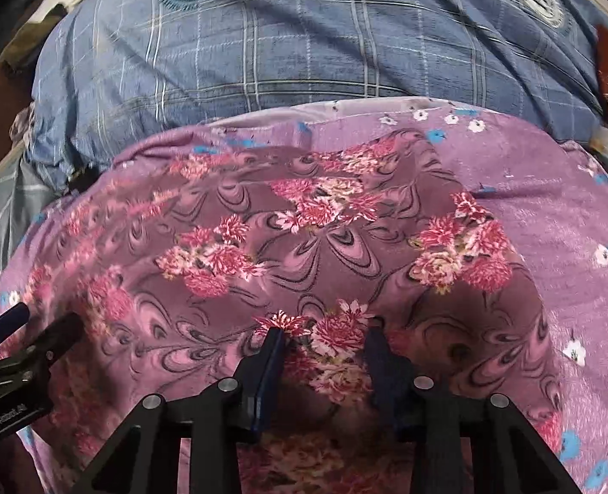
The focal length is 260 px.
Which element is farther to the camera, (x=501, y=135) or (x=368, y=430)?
(x=501, y=135)

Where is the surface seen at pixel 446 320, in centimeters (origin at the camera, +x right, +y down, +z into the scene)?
(6.3, 3.2, 10.2)

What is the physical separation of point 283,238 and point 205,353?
7.7 centimetres

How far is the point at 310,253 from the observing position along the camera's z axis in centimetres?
14.2

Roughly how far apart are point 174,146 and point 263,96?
131 millimetres

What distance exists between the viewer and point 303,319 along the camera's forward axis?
0.121 meters

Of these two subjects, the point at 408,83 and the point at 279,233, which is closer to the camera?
the point at 279,233

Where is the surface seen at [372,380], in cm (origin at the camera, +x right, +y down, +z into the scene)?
(2.5, 4.9, 8.5)

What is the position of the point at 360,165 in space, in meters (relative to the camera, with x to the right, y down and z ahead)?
(0.044, -0.065, 0.199)

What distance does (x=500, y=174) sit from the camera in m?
0.204

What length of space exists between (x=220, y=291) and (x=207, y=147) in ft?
0.691

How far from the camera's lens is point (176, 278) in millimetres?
138

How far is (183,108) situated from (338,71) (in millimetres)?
215

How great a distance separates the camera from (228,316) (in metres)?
0.124

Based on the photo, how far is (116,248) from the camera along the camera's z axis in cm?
16.0

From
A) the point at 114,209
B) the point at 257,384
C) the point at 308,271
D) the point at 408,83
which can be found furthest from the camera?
the point at 408,83

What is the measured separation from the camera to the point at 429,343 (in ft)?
0.325

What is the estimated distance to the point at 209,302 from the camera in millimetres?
130

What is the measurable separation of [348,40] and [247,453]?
387 mm

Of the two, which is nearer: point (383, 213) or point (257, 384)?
point (257, 384)

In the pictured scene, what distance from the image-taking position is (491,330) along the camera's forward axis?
9.3cm

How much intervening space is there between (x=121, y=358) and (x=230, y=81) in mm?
333

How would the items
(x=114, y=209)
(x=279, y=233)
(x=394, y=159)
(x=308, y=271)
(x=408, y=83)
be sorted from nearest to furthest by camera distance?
1. (x=308, y=271)
2. (x=279, y=233)
3. (x=394, y=159)
4. (x=114, y=209)
5. (x=408, y=83)
